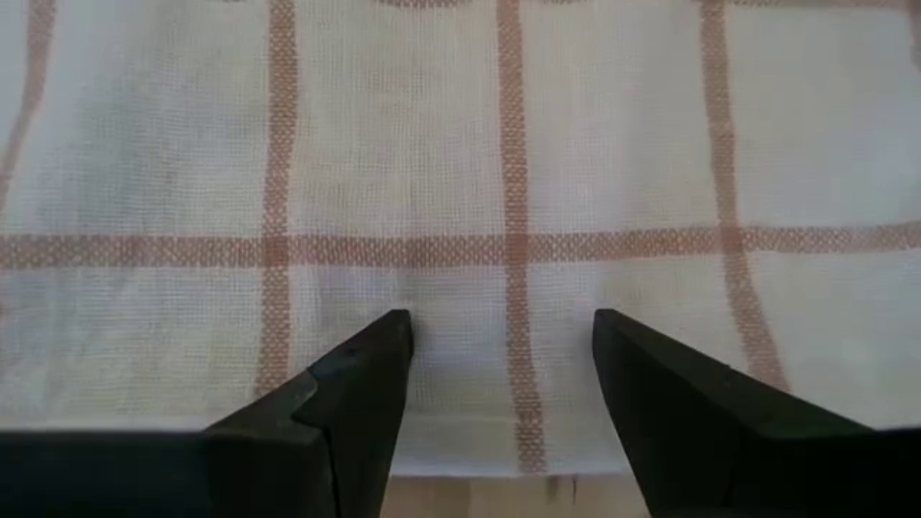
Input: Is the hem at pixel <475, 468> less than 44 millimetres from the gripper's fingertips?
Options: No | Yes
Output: Yes
